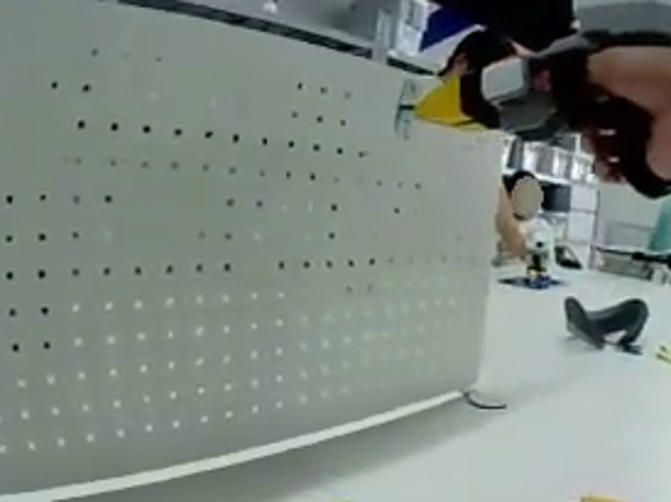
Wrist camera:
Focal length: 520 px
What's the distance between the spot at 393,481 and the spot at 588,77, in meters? 0.361 m
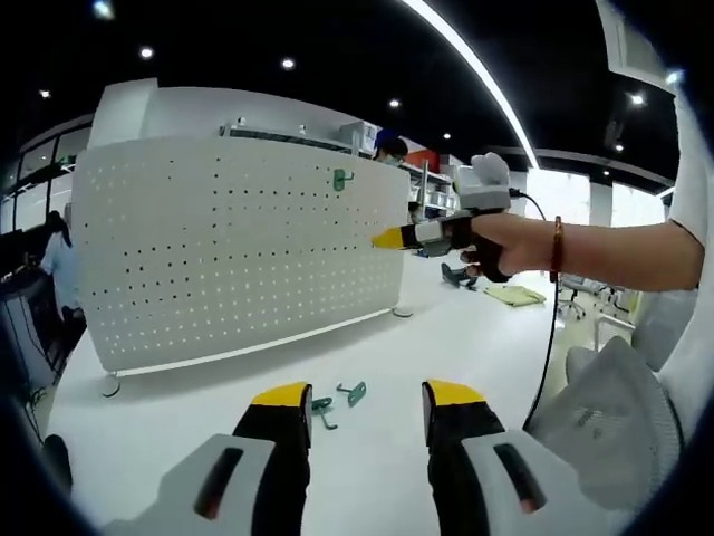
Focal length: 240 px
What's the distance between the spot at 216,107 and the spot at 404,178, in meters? 2.706 m
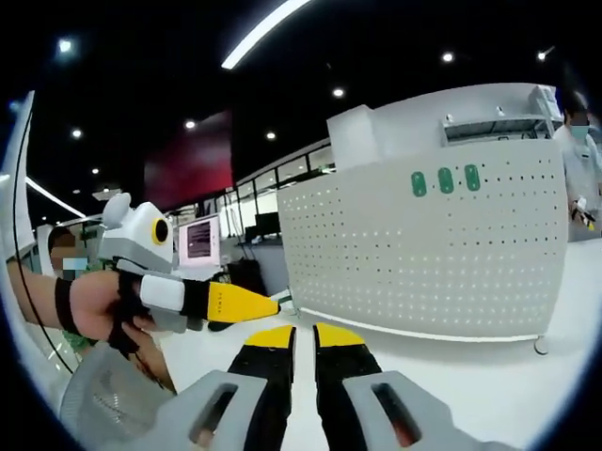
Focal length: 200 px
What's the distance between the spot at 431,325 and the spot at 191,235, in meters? 0.997 m
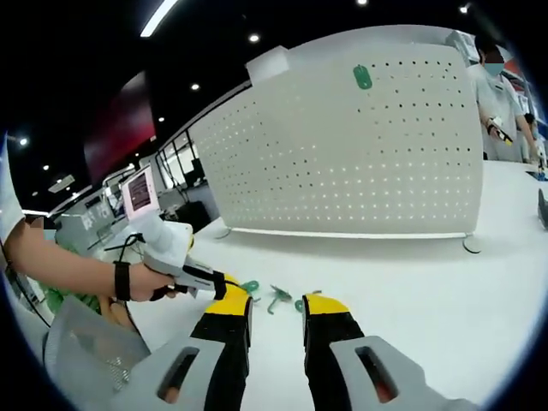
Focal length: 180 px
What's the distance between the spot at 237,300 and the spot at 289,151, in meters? 0.325 m
